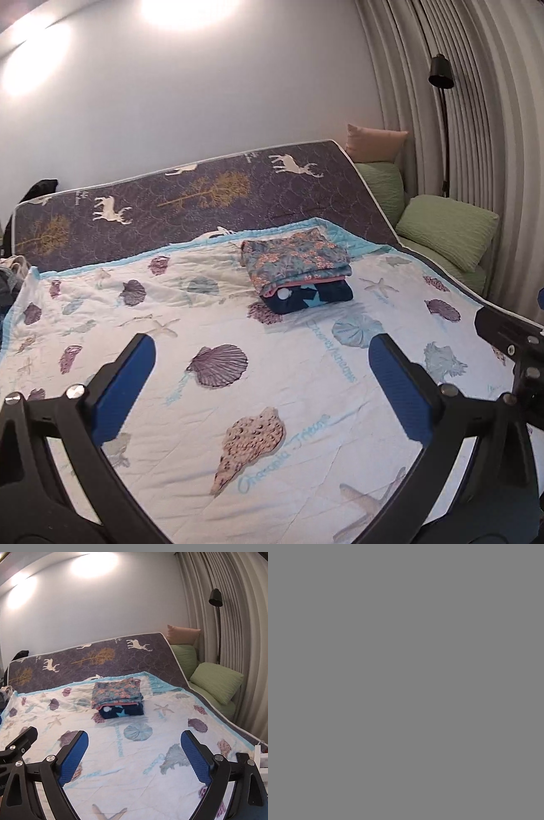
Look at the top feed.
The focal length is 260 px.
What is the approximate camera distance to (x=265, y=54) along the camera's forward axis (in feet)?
3.733

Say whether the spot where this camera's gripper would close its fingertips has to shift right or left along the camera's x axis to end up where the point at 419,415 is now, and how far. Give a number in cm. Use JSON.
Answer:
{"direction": "right", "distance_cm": 5.4}

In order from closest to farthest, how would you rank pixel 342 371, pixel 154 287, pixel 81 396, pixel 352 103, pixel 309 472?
pixel 81 396 → pixel 309 472 → pixel 342 371 → pixel 154 287 → pixel 352 103

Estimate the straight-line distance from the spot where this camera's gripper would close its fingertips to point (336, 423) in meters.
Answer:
0.249

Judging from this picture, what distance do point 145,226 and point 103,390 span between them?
1.156 meters

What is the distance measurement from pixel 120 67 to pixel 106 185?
2.456 ft

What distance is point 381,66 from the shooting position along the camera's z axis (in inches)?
47.22

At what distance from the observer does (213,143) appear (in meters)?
1.275

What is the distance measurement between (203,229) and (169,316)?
544 mm

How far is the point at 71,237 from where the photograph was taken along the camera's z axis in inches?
39.04

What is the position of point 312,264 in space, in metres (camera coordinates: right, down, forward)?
(0.086, -0.014, 0.537)

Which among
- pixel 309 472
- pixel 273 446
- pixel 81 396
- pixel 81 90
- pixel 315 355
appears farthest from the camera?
pixel 81 90

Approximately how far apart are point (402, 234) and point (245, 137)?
3.302 feet

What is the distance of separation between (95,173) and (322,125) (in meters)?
1.373

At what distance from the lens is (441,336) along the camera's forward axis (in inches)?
17.23

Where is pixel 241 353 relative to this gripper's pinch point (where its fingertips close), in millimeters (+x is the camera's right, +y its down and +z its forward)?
(-49, 120, 324)

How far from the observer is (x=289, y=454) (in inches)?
10.11

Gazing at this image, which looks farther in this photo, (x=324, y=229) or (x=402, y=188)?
(x=402, y=188)

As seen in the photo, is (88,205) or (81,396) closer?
(81,396)

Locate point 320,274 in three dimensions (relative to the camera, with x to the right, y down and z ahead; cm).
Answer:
(10.0, 0.6, 52.9)

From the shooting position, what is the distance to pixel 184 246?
3.172 feet

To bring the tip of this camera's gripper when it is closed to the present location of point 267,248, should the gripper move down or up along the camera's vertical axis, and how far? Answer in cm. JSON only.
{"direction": "up", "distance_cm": 8.8}

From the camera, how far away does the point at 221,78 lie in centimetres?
114.7

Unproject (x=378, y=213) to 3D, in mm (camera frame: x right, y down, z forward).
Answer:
(519, -277, 1155)

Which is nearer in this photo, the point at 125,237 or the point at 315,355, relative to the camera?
the point at 315,355

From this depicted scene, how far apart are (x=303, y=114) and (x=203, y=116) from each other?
589 mm

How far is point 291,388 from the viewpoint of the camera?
365mm
